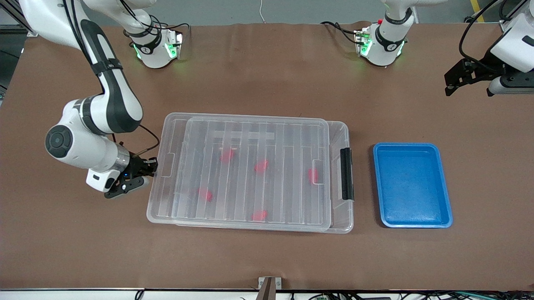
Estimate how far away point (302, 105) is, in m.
1.221
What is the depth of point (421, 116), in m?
1.190
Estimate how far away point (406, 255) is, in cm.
99.4
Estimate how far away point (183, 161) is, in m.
0.940
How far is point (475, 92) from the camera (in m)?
1.233
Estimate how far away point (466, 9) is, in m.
2.443
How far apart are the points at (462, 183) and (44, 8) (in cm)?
141.5
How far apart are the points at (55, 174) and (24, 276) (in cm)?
38.4
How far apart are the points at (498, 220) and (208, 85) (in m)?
1.314
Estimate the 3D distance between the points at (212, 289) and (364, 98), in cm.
101.4
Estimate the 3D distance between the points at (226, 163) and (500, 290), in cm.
105.2
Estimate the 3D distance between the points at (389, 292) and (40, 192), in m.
1.408
